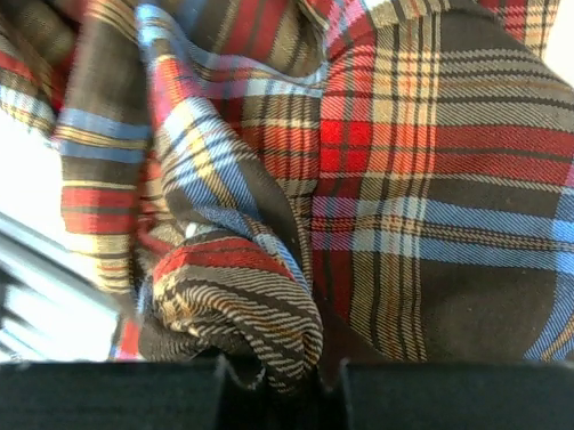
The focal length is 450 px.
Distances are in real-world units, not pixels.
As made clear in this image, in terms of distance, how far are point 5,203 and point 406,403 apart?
398 millimetres

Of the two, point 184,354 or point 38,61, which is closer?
point 184,354

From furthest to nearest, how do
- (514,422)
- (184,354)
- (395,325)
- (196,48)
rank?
1. (196,48)
2. (395,325)
3. (184,354)
4. (514,422)

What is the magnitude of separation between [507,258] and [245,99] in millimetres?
104

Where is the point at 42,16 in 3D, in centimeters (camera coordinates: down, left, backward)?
(-10.1, 12.4, -23.0)

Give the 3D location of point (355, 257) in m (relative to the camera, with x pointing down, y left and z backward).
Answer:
(0.014, -0.023, -0.152)

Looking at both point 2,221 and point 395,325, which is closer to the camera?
point 395,325

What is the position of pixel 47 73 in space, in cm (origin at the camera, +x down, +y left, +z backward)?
(-7.1, 12.0, -22.7)

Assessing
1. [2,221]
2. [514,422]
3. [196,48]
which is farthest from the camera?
[2,221]

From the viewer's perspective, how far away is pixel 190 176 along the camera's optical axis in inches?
5.37

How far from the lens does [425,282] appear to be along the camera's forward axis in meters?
0.145

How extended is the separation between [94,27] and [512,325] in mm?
205

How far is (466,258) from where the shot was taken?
0.145 meters

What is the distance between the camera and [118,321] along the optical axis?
0.321 metres

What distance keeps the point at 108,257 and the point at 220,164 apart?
9.1 centimetres

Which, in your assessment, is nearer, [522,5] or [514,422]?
[514,422]

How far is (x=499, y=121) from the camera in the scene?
14.5 centimetres

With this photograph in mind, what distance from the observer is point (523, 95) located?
0.144 m

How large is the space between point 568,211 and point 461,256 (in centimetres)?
3.8

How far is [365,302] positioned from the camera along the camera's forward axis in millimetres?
149

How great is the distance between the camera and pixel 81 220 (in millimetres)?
196

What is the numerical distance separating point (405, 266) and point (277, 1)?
11.1 cm

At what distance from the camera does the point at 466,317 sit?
5.53 inches
